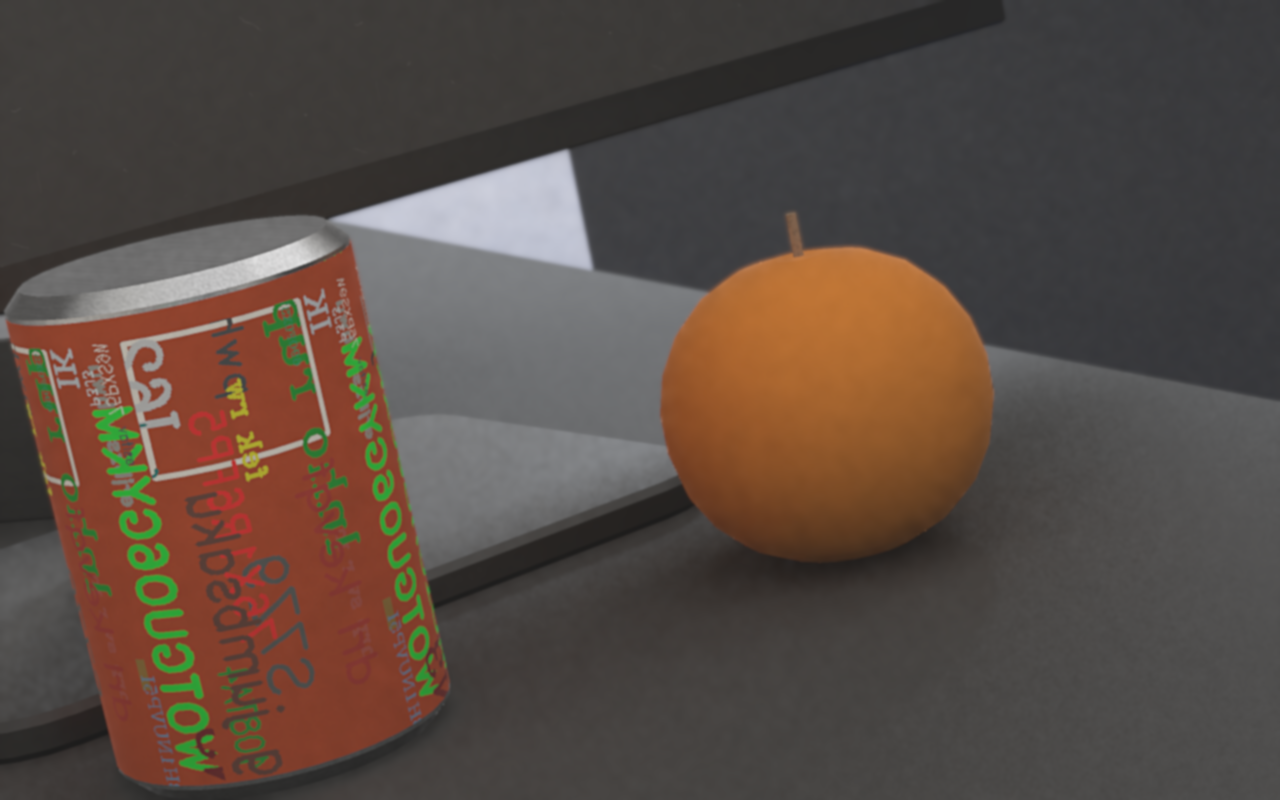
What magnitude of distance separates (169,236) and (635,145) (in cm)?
113.3

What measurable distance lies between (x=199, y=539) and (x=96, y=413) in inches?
1.29

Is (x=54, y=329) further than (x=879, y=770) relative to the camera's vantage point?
Yes

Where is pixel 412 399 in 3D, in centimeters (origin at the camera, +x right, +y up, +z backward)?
(-7.6, 0.0, -96.1)

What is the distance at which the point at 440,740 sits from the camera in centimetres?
61.3

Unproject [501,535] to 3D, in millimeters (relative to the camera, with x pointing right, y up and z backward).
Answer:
(-35, -34, -728)

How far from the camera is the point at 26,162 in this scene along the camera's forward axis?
72.6cm

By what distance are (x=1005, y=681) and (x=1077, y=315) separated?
2.611 ft

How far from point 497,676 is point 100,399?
0.391 feet

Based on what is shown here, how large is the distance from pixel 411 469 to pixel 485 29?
125 mm

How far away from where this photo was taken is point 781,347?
648 millimetres

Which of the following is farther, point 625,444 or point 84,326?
point 625,444

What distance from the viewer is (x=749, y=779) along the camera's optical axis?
55.4 cm

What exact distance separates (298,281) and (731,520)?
13.1 cm

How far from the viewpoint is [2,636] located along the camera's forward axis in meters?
0.729

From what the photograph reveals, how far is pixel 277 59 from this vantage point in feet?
2.507

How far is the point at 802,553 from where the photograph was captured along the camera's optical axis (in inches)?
26.26

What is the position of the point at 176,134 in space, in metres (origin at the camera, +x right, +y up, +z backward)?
(-0.120, 0.069, -0.749)

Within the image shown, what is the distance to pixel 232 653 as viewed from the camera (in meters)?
0.591

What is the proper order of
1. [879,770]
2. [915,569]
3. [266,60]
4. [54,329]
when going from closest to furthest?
1. [879,770]
2. [54,329]
3. [915,569]
4. [266,60]

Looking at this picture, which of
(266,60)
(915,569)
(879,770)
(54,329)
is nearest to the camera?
(879,770)

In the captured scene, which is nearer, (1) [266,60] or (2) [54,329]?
(2) [54,329]

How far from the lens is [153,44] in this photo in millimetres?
744
